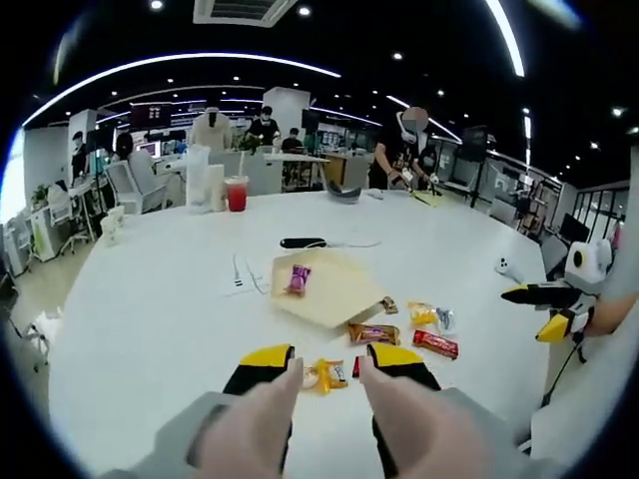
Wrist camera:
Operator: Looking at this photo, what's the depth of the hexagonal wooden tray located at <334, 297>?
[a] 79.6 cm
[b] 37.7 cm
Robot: b
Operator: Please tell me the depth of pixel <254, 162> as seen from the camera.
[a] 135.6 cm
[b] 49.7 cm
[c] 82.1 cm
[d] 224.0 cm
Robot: a
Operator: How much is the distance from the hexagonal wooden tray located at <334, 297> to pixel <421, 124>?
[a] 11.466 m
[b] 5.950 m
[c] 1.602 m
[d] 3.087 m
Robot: c
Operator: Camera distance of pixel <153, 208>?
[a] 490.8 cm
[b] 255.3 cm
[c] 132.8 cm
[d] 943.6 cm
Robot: c
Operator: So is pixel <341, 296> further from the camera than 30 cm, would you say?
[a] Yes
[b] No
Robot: a
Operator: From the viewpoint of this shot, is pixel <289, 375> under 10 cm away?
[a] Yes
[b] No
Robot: a
